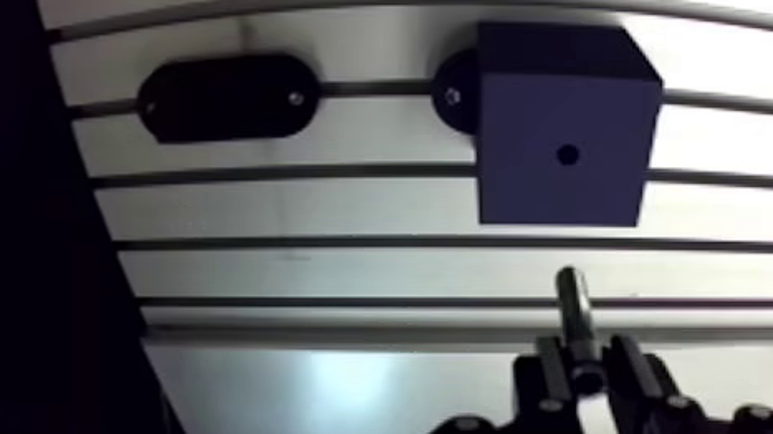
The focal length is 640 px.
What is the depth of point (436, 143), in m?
0.34
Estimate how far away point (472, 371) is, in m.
0.44
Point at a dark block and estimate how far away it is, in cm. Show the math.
Pixel: (566, 98)
Endpoints: (475, 122), (654, 125)
Size in pixels = √((654 - 475)² + (125 - 122)²) = 179 px
Actual size ≈ 7.5 cm
Depth = focal length × actual size / size in pixels = 640 × 7.5 / 179 = 26.8 cm
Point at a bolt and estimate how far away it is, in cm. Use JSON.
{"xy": [573, 303], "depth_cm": 18.8}
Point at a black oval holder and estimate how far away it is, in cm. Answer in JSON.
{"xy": [227, 98], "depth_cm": 29.7}
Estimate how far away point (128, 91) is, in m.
0.30
